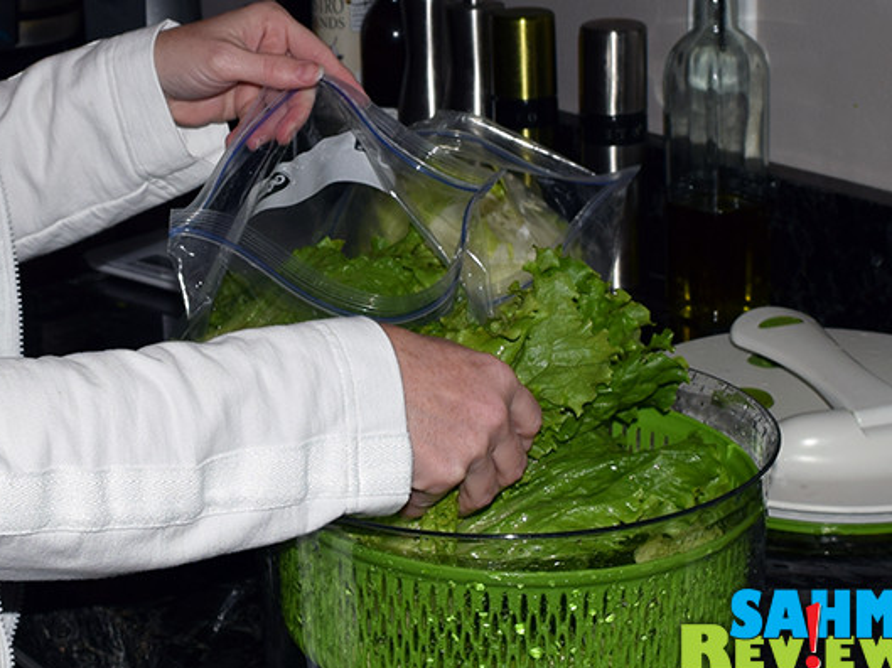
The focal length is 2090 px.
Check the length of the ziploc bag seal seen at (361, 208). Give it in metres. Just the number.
0.24
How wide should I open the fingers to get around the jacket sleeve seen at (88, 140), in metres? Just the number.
0.14
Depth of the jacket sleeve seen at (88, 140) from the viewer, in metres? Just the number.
1.28
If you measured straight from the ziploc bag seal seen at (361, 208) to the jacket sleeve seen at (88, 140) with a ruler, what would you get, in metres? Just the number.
0.22
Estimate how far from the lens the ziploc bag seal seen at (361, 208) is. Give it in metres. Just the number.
1.15
